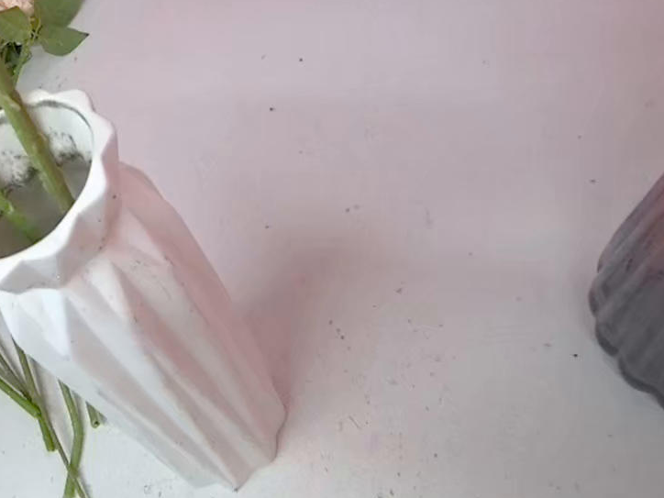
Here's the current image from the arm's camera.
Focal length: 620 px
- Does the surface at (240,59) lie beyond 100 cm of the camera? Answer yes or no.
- no
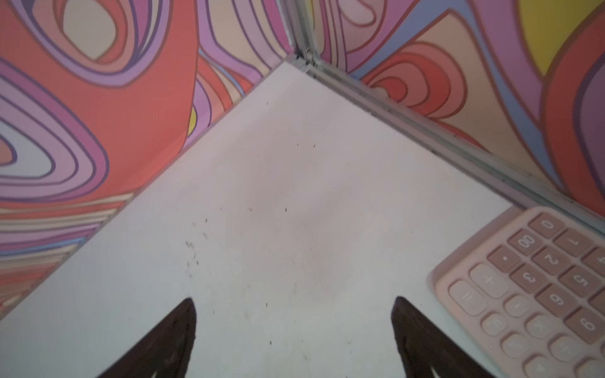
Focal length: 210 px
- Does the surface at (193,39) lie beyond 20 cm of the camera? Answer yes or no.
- yes
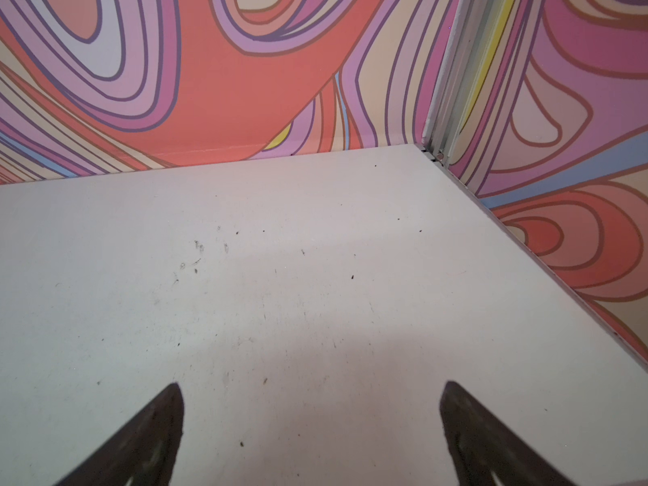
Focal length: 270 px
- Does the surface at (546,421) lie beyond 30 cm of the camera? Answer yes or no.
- no
